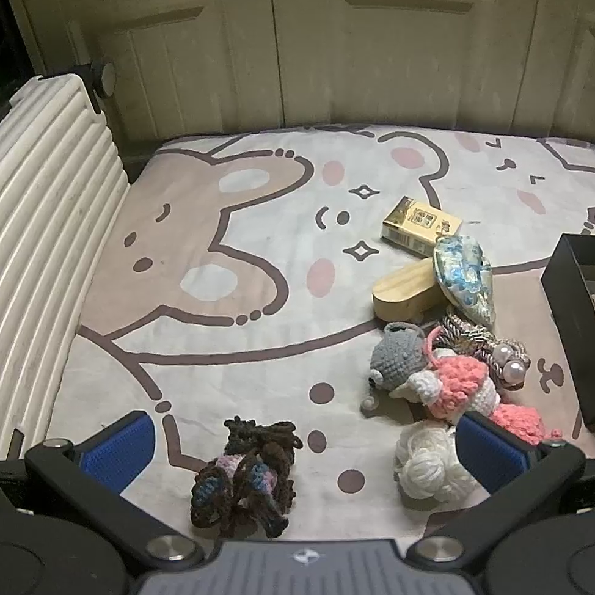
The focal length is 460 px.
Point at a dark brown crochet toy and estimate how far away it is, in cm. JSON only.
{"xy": [248, 477], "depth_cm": 28.9}
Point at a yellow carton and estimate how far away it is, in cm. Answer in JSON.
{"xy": [418, 224], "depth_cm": 47.1}
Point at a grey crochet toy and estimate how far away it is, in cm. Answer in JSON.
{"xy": [394, 357], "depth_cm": 35.6}
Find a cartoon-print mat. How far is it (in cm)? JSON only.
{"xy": [214, 327], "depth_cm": 44.5}
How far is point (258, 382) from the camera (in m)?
0.404
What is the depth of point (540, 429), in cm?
31.1
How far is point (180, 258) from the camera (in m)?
0.506
